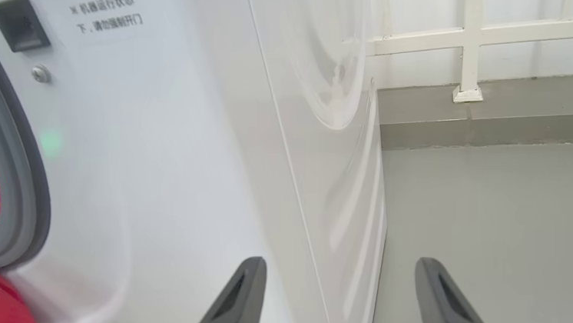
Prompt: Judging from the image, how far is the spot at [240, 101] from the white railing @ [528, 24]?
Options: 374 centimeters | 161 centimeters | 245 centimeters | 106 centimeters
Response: 106 centimeters

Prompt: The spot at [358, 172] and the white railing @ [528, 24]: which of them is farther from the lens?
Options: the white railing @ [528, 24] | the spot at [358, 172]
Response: the white railing @ [528, 24]

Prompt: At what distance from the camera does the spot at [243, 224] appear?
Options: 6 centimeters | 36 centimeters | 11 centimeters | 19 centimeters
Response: 19 centimeters

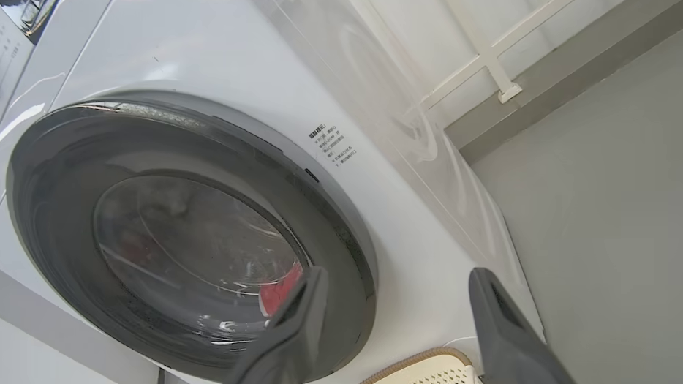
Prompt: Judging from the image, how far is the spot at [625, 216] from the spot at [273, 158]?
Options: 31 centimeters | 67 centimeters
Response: 67 centimeters

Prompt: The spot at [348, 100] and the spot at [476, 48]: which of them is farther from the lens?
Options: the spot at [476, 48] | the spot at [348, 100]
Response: the spot at [476, 48]

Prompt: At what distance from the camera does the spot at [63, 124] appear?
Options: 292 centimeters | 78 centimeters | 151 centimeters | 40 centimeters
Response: 40 centimeters

